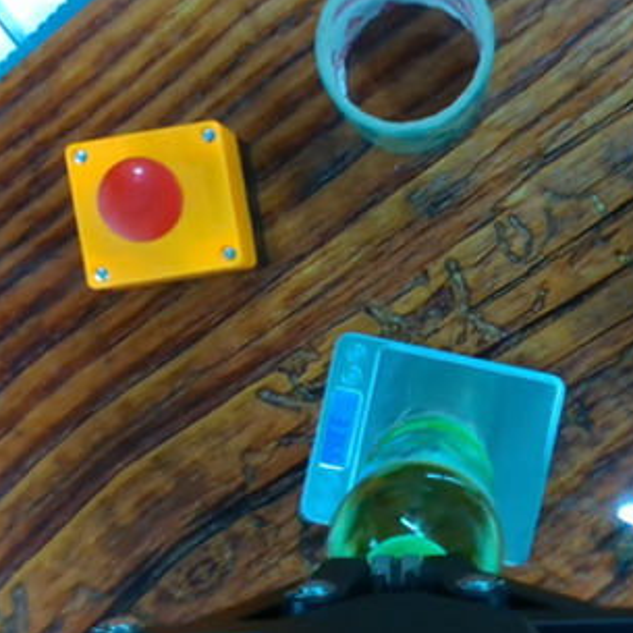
From where the picture was taken, the red button is about 43.3 cm away.
The true width of the red button is 3.7 cm.
